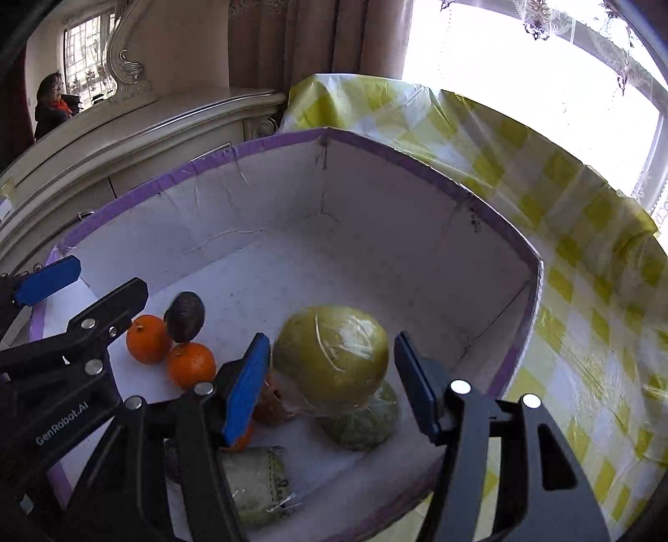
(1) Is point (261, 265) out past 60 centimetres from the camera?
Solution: Nope.
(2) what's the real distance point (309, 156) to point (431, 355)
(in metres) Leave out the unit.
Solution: 0.233
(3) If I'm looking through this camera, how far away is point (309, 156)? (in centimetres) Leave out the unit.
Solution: 25.5
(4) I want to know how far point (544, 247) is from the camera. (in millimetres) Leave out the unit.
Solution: 340
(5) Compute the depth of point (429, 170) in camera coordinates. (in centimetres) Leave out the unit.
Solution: 19.7
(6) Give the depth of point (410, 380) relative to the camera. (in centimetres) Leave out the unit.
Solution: 9.0
